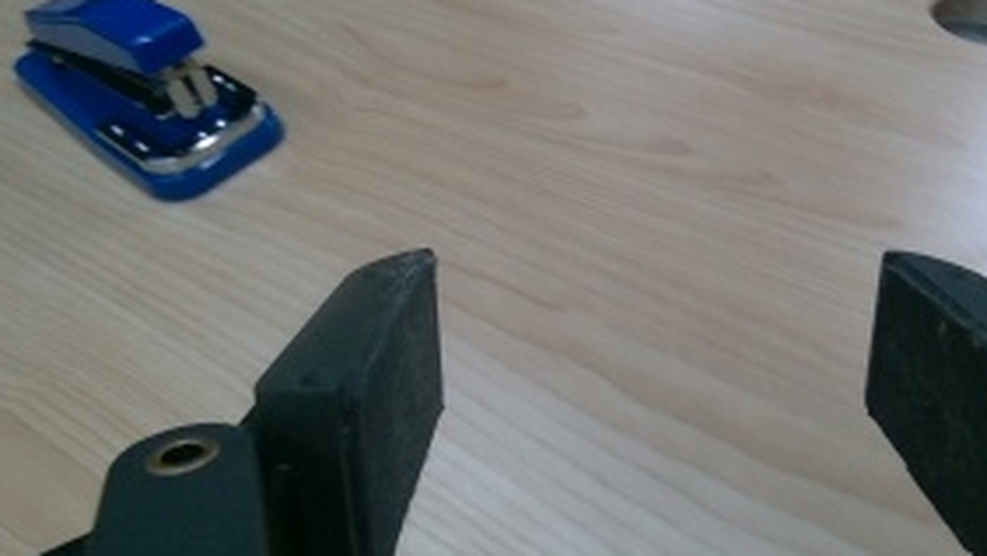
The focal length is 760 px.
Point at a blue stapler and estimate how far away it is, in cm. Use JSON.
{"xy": [180, 124], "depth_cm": 29.4}
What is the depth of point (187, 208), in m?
0.290
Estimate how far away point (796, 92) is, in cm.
33.3
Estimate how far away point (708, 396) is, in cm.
23.1
